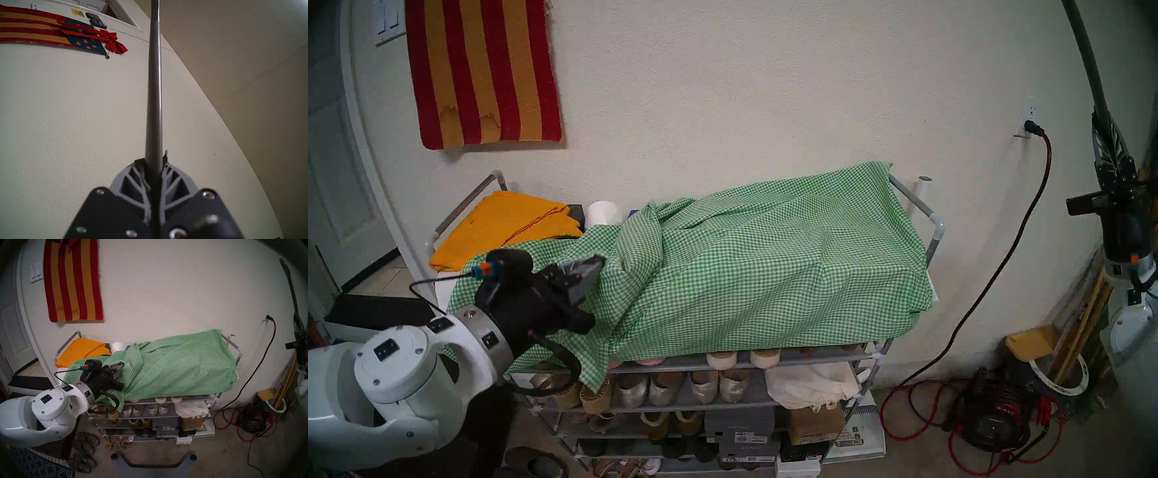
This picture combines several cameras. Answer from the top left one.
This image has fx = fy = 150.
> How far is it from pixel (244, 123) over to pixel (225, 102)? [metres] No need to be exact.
approx. 0.35 m
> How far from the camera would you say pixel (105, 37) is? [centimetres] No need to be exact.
approx. 102 cm
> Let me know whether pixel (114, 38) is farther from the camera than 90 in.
no
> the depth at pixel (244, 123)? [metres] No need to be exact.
approx. 1.71 m
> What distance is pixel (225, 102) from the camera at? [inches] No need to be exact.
approx. 71 in
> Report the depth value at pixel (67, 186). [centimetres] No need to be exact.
approx. 43 cm
